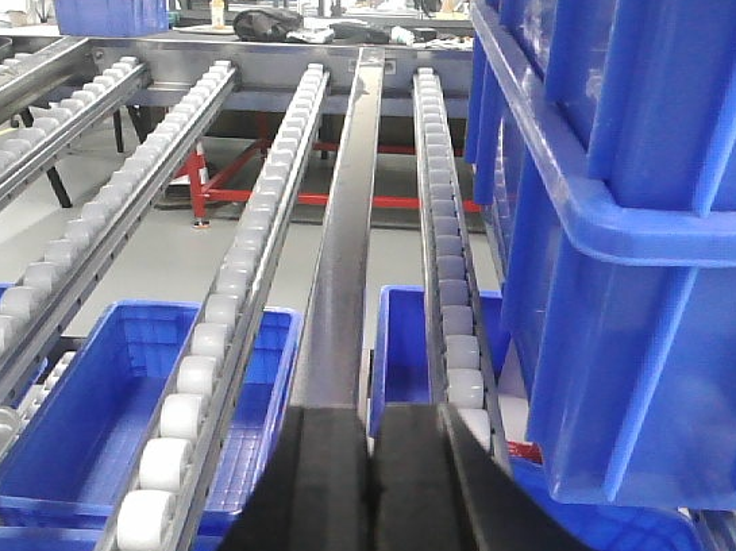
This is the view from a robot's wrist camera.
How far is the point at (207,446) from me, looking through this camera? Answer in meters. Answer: approx. 0.393 meters
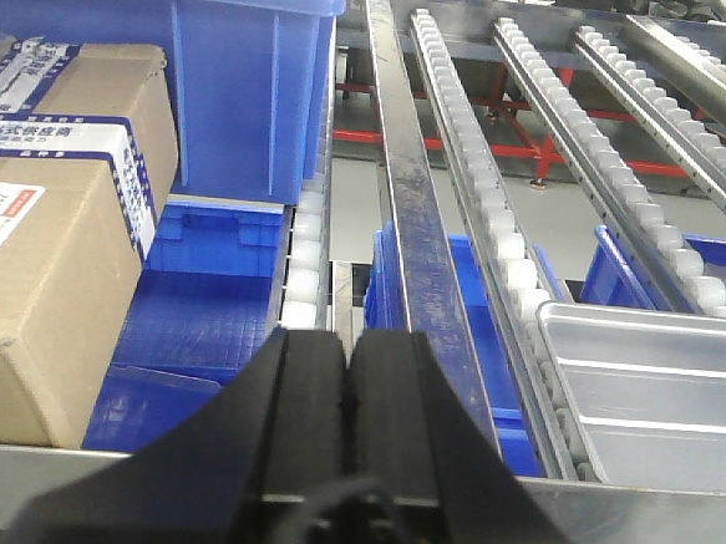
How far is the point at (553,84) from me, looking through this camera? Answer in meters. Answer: approx. 0.824 meters
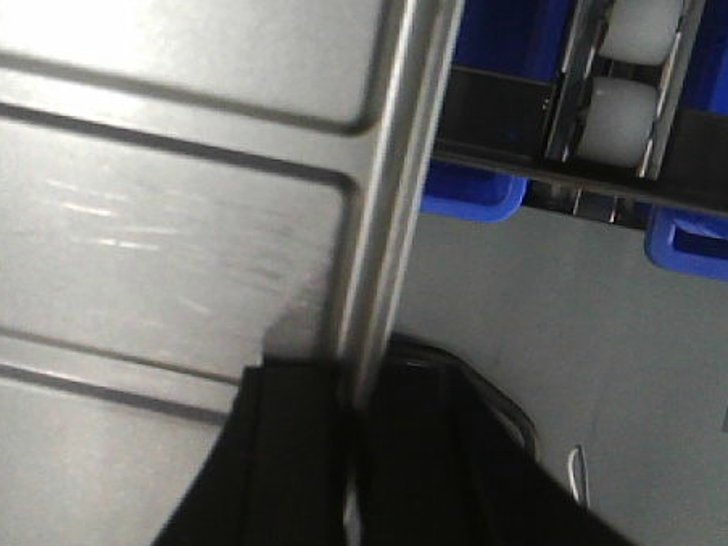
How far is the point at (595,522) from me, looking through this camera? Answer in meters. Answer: approx. 0.081 meters
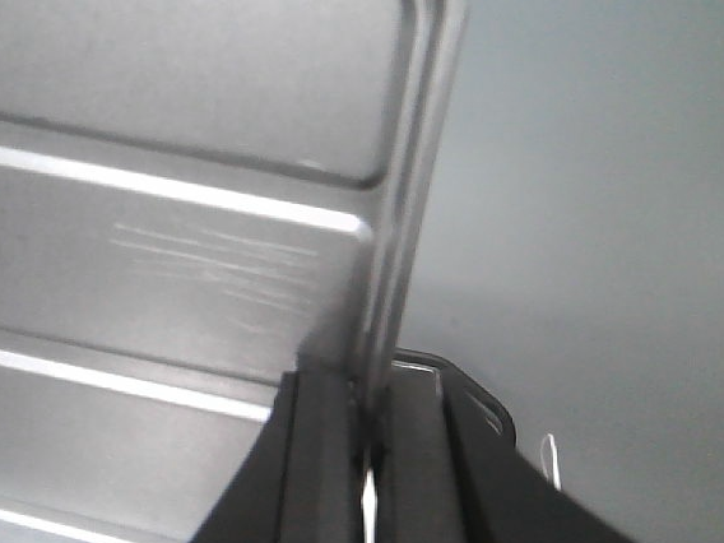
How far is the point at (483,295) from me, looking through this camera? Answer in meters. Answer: approx. 0.943 meters
